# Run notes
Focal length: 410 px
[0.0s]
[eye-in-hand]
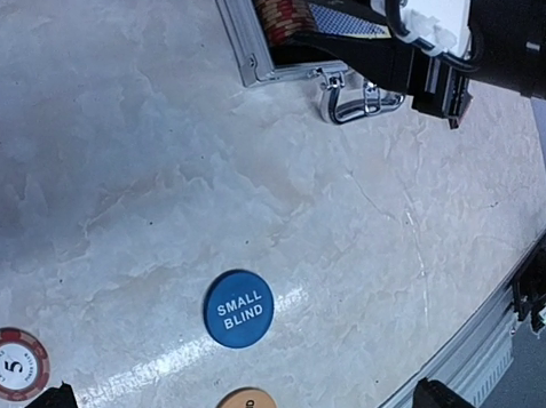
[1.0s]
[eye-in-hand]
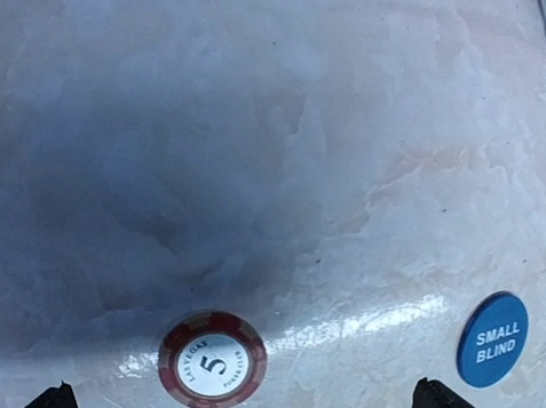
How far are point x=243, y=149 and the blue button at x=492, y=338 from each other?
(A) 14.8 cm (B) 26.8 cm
(A) 14.8 cm

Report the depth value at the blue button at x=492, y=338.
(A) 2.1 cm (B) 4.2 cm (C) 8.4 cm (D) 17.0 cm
(D) 17.0 cm

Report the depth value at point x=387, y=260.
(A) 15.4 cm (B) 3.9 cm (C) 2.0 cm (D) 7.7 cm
(A) 15.4 cm

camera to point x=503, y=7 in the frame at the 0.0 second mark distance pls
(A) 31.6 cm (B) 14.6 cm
(B) 14.6 cm

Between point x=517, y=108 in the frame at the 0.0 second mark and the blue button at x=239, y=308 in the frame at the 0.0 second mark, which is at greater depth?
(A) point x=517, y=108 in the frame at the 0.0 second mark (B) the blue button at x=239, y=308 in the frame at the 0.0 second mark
(A) point x=517, y=108 in the frame at the 0.0 second mark

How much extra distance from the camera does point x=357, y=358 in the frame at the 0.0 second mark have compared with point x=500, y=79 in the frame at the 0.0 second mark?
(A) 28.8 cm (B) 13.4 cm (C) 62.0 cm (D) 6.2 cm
(B) 13.4 cm

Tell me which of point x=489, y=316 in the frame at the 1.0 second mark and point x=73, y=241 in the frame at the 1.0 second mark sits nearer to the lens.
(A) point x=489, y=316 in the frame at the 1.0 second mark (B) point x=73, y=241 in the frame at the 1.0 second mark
(B) point x=73, y=241 in the frame at the 1.0 second mark

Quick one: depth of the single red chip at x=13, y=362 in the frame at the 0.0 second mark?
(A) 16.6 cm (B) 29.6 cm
(A) 16.6 cm

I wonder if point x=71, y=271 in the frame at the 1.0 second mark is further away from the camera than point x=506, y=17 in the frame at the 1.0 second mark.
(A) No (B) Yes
(A) No

